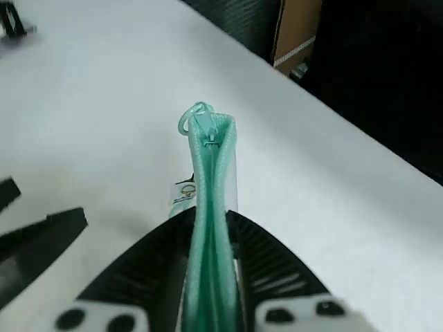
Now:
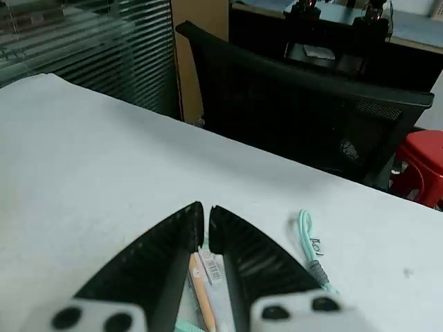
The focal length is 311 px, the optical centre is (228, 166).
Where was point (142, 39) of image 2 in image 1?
out of view
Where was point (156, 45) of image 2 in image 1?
out of view
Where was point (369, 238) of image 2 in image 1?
out of view
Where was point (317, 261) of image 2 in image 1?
out of view
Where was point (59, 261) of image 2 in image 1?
[70, 265]
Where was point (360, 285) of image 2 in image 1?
out of view
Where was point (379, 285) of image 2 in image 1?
out of view
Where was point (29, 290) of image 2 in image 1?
[24, 302]
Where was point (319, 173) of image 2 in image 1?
out of view
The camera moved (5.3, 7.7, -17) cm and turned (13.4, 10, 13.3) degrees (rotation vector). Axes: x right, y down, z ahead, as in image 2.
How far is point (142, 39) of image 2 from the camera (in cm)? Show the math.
Match in image 1: out of view, so can't triangulate
Depth by eye ≈ 116.8 cm
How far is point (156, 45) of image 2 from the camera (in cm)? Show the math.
Match in image 1: out of view, so can't triangulate
Depth by eye ≈ 124.6 cm
